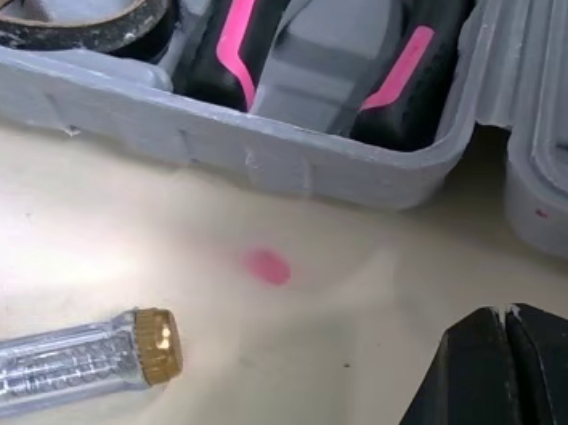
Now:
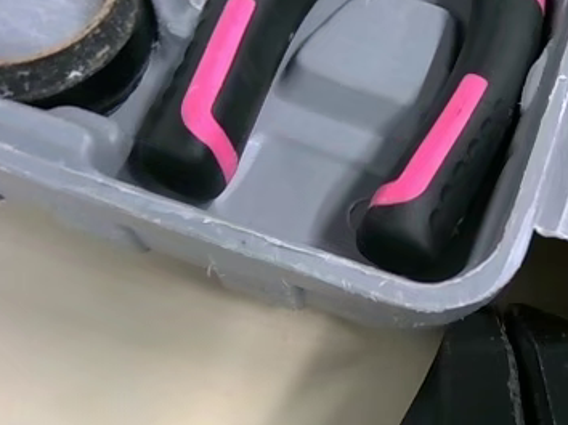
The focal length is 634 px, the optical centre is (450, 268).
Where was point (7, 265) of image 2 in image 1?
[80, 175]
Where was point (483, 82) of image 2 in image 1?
[431, 31]
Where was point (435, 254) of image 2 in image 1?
[408, 144]
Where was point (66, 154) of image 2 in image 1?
[140, 81]
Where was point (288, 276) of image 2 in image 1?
[307, 154]
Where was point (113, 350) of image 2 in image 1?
[170, 229]
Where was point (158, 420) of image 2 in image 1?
[211, 274]
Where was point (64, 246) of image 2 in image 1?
[123, 161]
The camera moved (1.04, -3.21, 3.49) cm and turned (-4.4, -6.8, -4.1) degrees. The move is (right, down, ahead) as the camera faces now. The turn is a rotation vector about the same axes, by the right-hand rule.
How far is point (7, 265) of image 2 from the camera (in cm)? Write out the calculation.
In image 1: (80, 175)
Lens distortion: too large to triangulate
Depth ≈ 9.3 cm
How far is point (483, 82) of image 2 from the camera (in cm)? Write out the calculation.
In image 1: (431, 31)
Lens distortion: small
Corrected for the turn = (431, 31) rotated by (4.4, 6.8, 4.1) degrees = (526, -26)
Parallax in y = -26 - 82 = -108 px
Pixels from centre = -26 - 268 = -294 px
Depth = (focal length * move down - pixels from centre * move ahead) / parallax = (634 * (-3.21) - (-294) * 3.49) / (-108) = (-2035.14 - (-1026.06)) / (-108) = -1009.08 / (-108) = 9.3 cm
